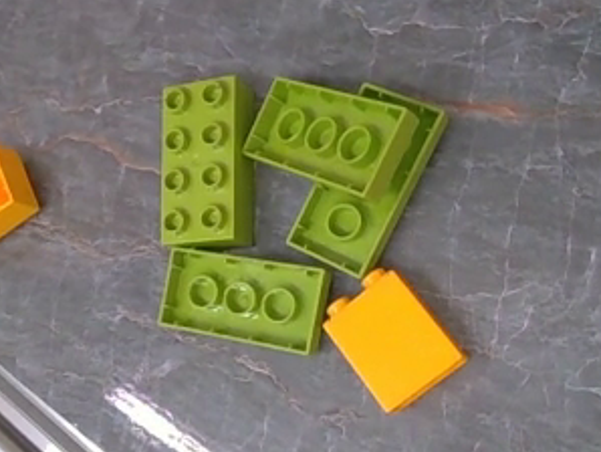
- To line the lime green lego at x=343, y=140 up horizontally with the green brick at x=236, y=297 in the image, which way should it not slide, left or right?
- Right.
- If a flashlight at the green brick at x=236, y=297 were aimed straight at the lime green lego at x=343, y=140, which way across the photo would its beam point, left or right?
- Right.
